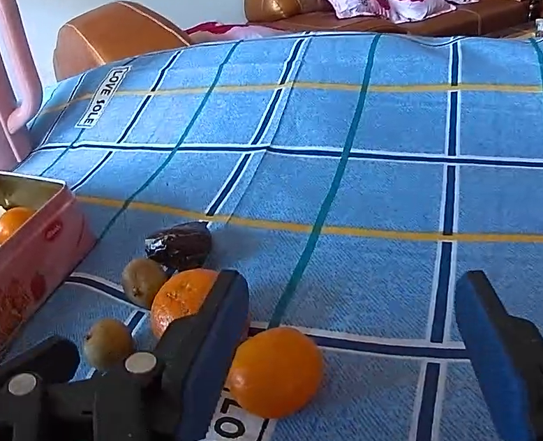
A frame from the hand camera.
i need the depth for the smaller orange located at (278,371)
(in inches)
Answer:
6.2
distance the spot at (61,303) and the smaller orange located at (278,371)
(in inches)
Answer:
6.4
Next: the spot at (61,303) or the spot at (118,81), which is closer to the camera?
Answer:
spot at (61,303)
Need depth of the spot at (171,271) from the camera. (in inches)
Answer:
9.7
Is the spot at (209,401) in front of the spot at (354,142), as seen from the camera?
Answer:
yes
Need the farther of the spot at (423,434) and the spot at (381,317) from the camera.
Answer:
spot at (381,317)
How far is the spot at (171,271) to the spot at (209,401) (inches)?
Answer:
6.6
